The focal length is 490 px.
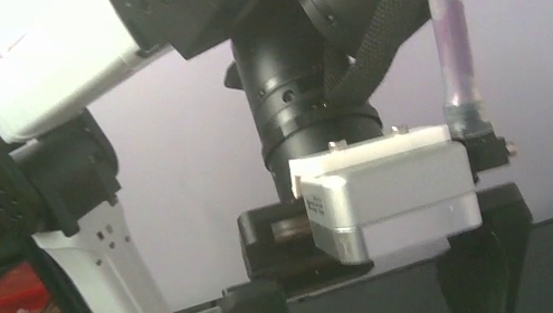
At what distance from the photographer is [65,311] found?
821 mm

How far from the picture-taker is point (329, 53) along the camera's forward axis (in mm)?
202

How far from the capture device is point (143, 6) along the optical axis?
0.23m

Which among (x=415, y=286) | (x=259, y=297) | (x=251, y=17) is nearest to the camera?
(x=259, y=297)

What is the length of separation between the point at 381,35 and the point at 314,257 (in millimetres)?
88

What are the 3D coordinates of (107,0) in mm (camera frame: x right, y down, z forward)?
(-84, -77, 246)

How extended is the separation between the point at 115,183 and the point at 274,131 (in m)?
0.27

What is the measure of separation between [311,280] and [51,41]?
21.4cm

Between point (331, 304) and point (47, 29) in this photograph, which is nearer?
point (47, 29)

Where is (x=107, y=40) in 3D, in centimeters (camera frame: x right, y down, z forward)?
(-9.0, -6.2, 26.6)

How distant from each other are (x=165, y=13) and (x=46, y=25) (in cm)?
11.0

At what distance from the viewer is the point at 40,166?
0.39 meters

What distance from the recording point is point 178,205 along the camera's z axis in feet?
2.56

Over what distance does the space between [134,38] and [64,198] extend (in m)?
0.20

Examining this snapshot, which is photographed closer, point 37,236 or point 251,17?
point 251,17

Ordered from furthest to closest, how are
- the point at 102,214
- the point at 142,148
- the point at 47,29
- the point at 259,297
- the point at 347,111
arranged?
the point at 142,148 > the point at 102,214 > the point at 47,29 > the point at 347,111 > the point at 259,297

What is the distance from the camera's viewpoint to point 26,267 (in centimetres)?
102.2

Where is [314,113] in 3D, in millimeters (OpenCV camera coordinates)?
(16, -18, 200)

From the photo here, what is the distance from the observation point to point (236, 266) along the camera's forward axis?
81.9 centimetres

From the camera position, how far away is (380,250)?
0.417 ft

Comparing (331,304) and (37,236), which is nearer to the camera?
(37,236)

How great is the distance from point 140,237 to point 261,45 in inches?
25.30

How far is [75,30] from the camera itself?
276 mm
